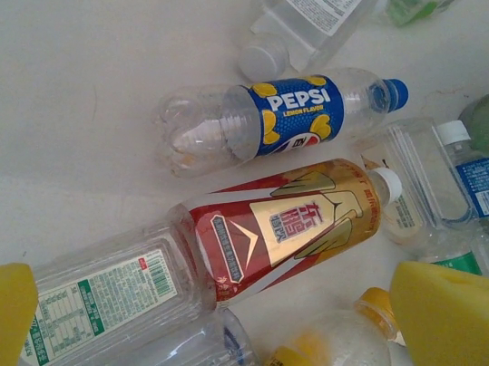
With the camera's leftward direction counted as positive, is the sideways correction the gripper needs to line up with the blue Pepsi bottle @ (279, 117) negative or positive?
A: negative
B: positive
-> A
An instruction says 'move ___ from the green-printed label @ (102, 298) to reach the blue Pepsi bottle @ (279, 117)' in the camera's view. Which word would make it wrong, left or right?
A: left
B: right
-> A
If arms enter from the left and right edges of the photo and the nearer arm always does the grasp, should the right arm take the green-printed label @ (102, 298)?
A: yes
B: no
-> B
